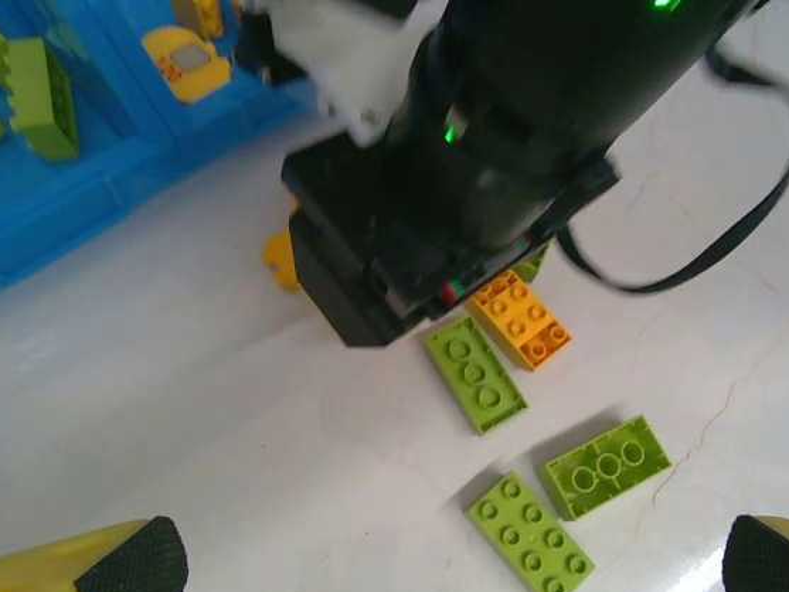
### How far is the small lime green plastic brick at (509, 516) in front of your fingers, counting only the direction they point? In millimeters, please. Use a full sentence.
Ignoring sideways offset, the small lime green plastic brick at (509, 516) is ahead of the fingertips along the approach axis by 146 mm.

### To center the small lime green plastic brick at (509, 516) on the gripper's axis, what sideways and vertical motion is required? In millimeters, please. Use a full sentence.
The in-plane displacement from the gripper axis to the small lime green plastic brick at (509, 516) amounts to 31 mm to the right and 130 mm down.

